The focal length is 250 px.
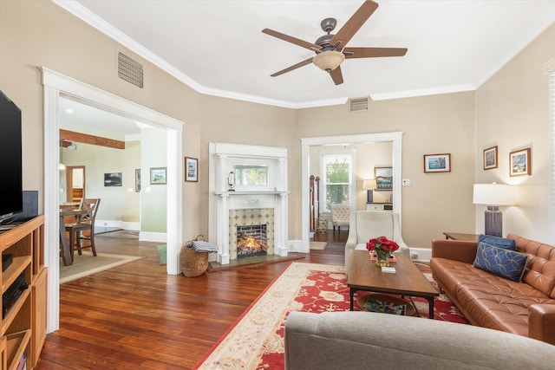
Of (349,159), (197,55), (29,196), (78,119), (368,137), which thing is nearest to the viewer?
(29,196)

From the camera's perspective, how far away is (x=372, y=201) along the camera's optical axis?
7.18 m

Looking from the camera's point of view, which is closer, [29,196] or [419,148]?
[29,196]

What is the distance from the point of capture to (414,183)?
4371mm

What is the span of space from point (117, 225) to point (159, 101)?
613 centimetres

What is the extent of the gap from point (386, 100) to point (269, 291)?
3.80 metres

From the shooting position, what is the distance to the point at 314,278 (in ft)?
11.2

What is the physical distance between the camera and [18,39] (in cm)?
194

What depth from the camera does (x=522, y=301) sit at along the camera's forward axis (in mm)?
1855

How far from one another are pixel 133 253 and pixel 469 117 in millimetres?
6544

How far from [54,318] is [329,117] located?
15.5 feet

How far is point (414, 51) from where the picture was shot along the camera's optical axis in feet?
10.1

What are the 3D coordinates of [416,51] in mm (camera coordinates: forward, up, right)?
(3076, 1656, 1726)

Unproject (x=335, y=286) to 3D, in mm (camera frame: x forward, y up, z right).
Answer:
(3137, -1283, 729)

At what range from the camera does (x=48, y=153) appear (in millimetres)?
2143

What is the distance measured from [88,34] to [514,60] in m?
4.81

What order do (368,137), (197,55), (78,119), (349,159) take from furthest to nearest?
(349,159) → (78,119) → (368,137) → (197,55)

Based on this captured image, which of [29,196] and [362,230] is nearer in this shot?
[29,196]

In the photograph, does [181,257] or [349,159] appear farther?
[349,159]

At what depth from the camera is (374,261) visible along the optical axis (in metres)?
2.66

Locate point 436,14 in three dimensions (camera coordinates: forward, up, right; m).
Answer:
(2.41, 1.66, 1.55)

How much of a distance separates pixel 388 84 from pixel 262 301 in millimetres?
3771

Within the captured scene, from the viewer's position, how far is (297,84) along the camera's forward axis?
405 centimetres
